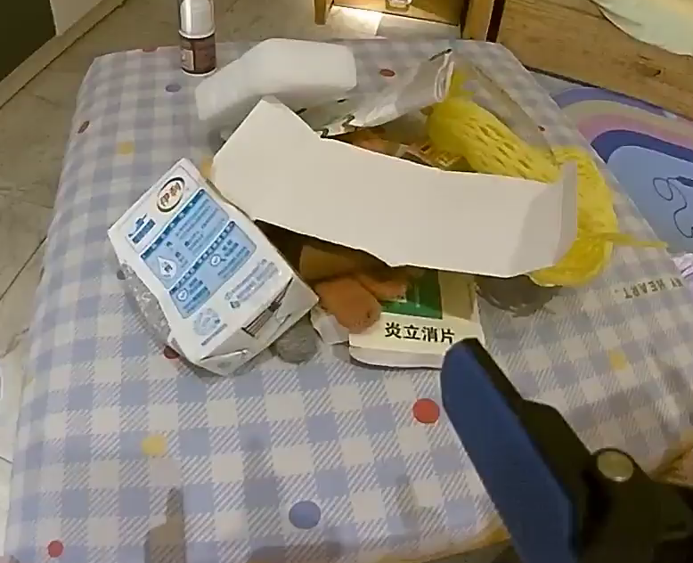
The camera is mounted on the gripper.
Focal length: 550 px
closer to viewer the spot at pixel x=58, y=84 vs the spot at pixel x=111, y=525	the spot at pixel x=111, y=525
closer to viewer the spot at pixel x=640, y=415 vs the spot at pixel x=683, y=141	the spot at pixel x=640, y=415
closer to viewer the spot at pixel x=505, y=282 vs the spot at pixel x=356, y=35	the spot at pixel x=505, y=282
